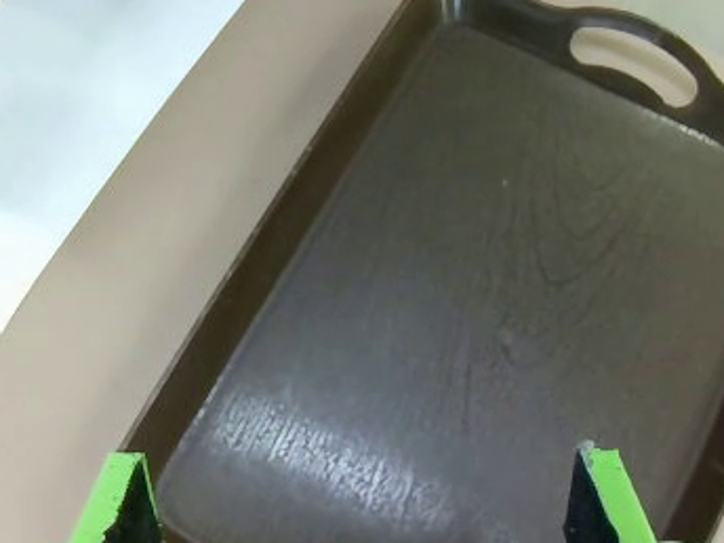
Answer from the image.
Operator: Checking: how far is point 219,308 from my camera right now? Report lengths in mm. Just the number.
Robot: 397
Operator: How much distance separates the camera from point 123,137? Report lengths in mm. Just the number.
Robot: 459
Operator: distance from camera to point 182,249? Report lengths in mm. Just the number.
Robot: 435
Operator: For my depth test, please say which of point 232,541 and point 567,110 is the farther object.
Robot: point 567,110
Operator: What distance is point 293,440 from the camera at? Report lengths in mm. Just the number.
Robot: 394
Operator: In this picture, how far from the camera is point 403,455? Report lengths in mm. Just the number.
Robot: 389
